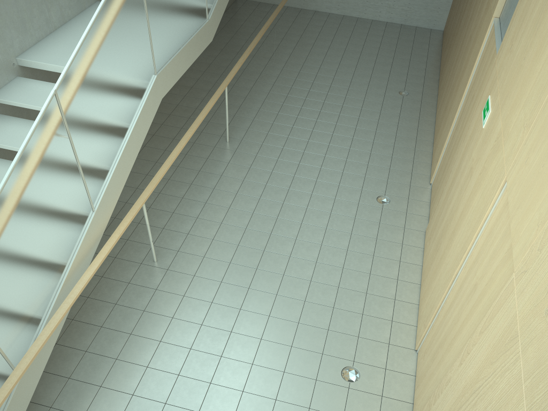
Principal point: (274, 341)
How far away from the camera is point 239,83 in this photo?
26.2 ft

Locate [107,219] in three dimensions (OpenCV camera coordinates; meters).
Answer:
(-1.55, -1.13, 4.23)

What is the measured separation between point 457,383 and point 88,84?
3.53 metres

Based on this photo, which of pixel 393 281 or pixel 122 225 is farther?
pixel 393 281

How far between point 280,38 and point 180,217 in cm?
585

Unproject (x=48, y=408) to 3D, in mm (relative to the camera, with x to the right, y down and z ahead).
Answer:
(-2033, 604, 4097)

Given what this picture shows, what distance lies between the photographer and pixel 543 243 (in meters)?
2.21

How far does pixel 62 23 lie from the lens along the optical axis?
525 centimetres

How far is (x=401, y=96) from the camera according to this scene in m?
8.00

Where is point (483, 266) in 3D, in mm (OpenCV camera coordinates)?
(1463, -526, 3175)

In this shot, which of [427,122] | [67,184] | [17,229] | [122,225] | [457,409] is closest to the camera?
[457,409]

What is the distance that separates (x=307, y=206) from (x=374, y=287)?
1.59m

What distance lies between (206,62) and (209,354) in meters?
6.58

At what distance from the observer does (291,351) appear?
461 cm

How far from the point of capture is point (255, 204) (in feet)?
19.7

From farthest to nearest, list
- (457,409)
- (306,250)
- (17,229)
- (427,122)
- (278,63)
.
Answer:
(278,63) → (427,122) → (306,250) → (17,229) → (457,409)

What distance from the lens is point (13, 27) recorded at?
4.59 metres

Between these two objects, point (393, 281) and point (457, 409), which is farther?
point (393, 281)

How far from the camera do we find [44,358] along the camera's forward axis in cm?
377

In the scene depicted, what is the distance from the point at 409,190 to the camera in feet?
20.8

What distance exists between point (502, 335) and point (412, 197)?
14.2ft

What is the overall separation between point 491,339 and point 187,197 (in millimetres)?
4559
